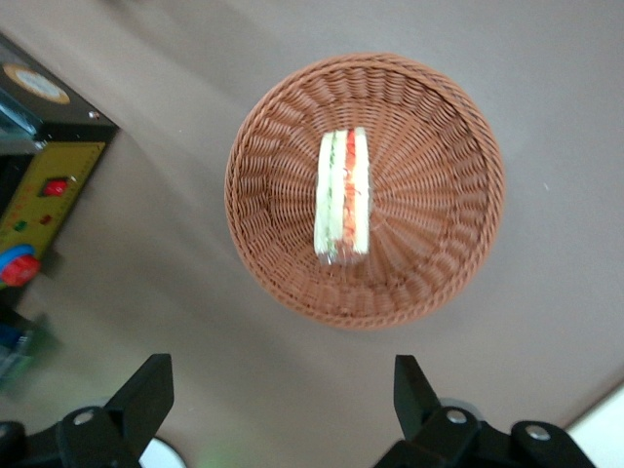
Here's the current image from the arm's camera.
the reddish-brown wicker basket_width: 28.9 cm.
measured depth of the reddish-brown wicker basket: 41.7 cm.
